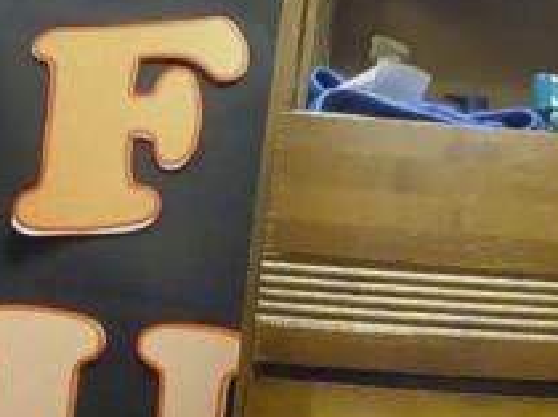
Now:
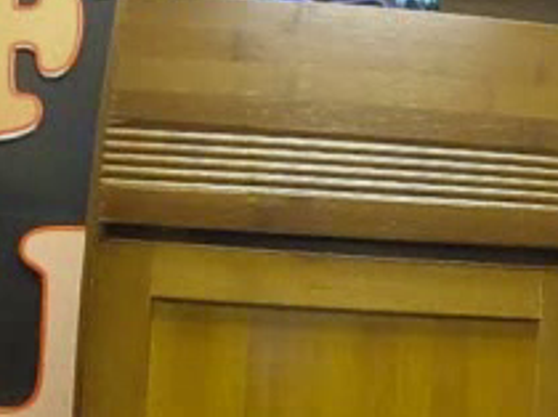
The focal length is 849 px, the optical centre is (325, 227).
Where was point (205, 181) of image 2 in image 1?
[369, 321]
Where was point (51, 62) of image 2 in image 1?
[170, 153]
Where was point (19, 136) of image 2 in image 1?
[137, 230]
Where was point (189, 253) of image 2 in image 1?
[351, 395]
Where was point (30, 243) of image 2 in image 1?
[148, 340]
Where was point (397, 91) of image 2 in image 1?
out of view
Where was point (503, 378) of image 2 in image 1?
out of view
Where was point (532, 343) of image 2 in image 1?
out of view
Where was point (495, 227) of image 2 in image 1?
out of view
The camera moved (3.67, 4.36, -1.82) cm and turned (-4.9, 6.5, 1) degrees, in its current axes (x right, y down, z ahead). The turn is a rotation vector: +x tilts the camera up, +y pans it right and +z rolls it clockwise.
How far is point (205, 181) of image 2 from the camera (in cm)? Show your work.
Same point in image 1: (369, 321)
Lens distortion: too large to triangulate
Depth by eye ≈ 44.5 cm
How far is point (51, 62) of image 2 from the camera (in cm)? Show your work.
Same point in image 1: (170, 153)
Lens distortion: too large to triangulate
Depth by eye ≈ 96.6 cm
